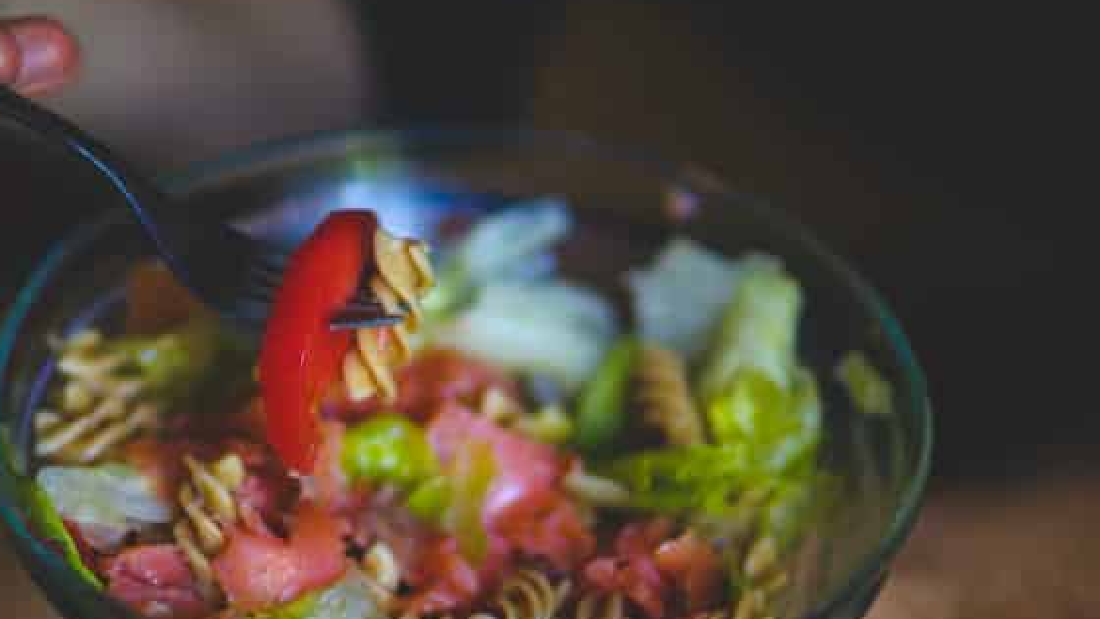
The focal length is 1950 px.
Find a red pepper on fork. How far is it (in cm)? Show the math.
Pixel: (311, 333)
Edges: (279, 456), (342, 211)
Span in pixels = sqrt((342 - 279)^2 + (456 - 211)^2) = 253 px
Physical span: about 5.5 cm
Distance = focal length * physical span / span in pixels = 1950 * 5.5 / 253 = 42.4 cm
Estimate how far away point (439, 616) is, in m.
0.438
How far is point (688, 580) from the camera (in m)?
0.445
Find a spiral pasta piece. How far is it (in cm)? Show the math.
Pixel: (395, 299)
Edges: (366, 397), (409, 240)
Span in pixels = sqrt((409 - 366)^2 + (397 - 240)^2) = 163 px
Physical span: about 3.7 cm
Distance = focal length * physical span / span in pixels = 1950 * 3.7 / 163 = 44.3 cm
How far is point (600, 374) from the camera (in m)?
0.508
